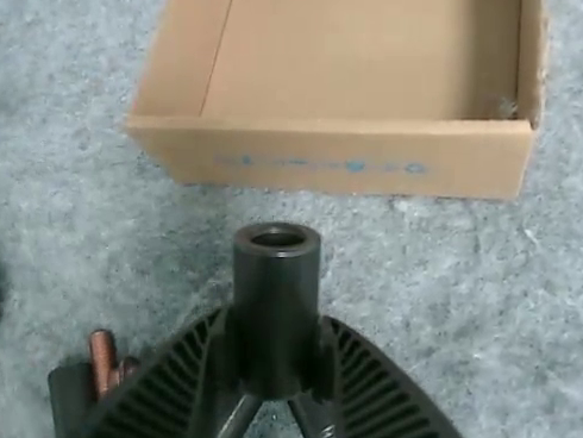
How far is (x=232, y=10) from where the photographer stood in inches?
11.43

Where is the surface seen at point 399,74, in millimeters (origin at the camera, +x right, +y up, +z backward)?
(49, 66, -247)

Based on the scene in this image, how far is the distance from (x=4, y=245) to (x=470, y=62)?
9.47 inches

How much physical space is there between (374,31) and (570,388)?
0.177m

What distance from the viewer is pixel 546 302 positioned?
0.630 feet

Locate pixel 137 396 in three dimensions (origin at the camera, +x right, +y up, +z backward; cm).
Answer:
(-2.7, -3.1, -9.5)

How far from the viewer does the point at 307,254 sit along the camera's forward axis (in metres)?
0.117

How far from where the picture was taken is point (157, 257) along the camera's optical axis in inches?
9.62

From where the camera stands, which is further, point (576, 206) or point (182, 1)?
point (182, 1)

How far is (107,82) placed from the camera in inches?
11.78

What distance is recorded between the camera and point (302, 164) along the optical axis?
0.212m

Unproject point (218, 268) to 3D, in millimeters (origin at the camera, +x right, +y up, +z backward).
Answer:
(-32, -22, -234)

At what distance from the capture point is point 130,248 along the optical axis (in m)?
0.250

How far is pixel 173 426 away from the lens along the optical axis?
0.296 feet

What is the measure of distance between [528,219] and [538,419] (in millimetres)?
73

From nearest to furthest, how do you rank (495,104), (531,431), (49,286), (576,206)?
1. (531,431)
2. (576,206)
3. (495,104)
4. (49,286)

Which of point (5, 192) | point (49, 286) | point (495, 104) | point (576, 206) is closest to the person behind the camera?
point (576, 206)

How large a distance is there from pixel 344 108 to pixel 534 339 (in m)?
0.127

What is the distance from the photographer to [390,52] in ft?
0.829

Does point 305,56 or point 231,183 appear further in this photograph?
point 305,56

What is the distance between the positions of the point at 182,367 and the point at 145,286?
0.466 ft

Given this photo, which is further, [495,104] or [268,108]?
[268,108]

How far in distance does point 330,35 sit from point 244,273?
0.182 m
